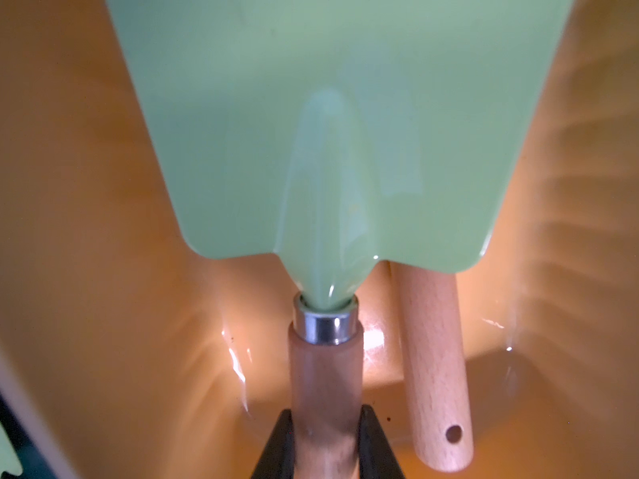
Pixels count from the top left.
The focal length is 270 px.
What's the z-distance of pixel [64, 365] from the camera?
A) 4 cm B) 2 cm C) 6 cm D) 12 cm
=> C
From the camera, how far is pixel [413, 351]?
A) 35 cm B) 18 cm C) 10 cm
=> C
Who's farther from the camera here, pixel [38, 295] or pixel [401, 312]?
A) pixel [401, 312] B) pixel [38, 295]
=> A
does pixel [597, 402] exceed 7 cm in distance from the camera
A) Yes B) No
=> A
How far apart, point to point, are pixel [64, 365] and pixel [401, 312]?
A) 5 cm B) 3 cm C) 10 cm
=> C
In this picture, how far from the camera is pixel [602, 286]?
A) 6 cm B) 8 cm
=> B
